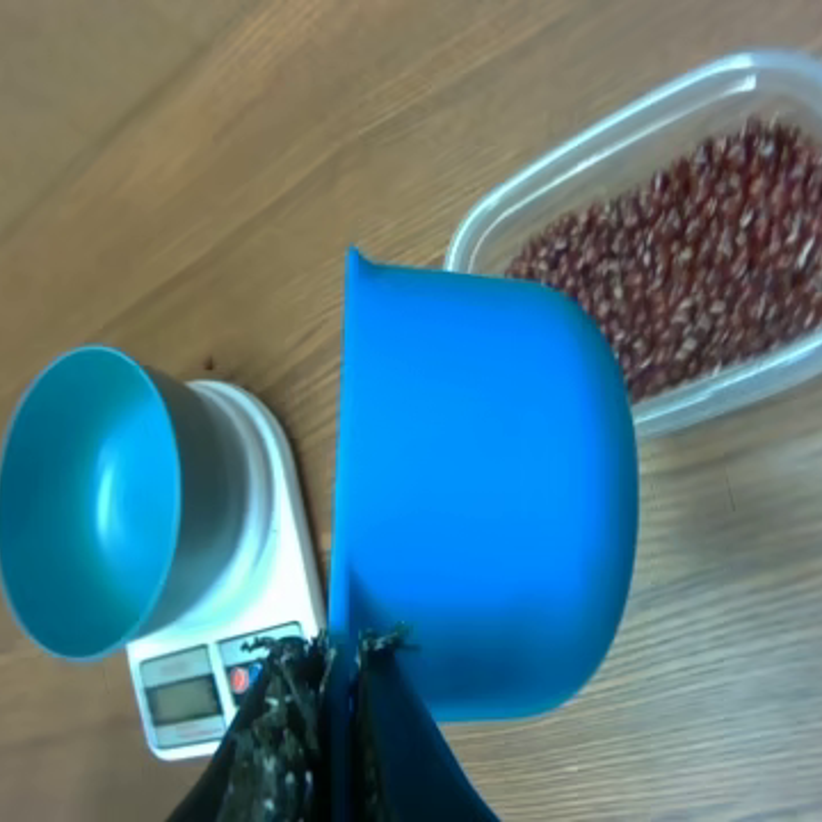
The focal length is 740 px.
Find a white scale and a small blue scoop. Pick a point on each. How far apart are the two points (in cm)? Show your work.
White scale: pixel (192, 670), depth ≈ 44.2 cm
Small blue scoop: pixel (487, 448), depth ≈ 10.3 cm
Offset across the image ≈ 18.9 cm
Depth offset = 44.2 − 10.3 = 33.9 cm
Total distance = √(offset across the image² + depth offset²) = √(18.9² + 33.9²) = 38.8 cm
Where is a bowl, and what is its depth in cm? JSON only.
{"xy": [756, 83], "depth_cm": 25.9}
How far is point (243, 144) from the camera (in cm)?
50.6
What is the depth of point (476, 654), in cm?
10.1
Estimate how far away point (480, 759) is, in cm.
35.2
